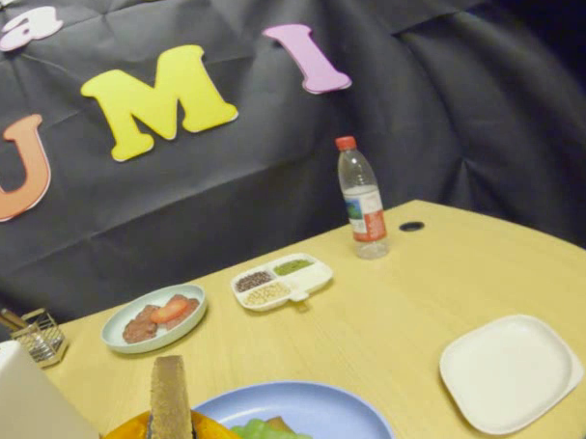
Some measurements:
The camera sees the spot at x=263, y=153 at a depth of 801 mm.
Measured in 3D, the distance from the spot at x=419, y=206 to the spot at x=263, y=153 is 458 mm.
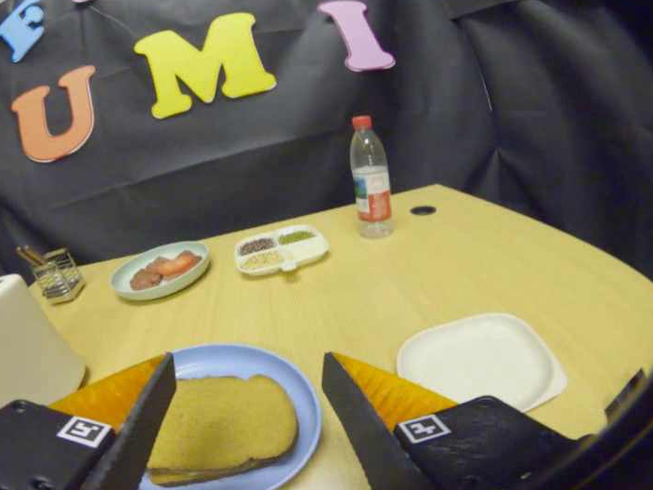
The camera sees the spot at x=191, y=440 at a depth of 144 mm.
Measured in 3D, the distance from the spot at x=191, y=440 to the spot at x=27, y=205 is 937 mm.
